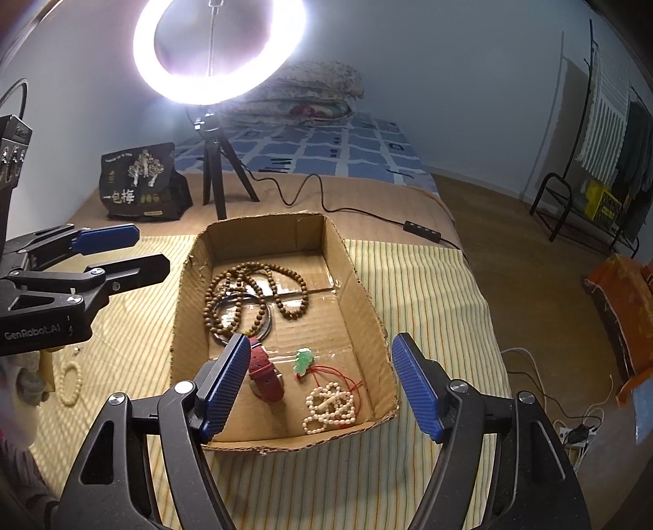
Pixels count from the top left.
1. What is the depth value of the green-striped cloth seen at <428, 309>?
29.1 cm.
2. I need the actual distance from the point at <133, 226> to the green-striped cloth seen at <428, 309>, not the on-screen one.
32.4 cm.
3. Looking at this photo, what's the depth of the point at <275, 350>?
24.7 cm.
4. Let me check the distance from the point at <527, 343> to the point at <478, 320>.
61.1 cm.
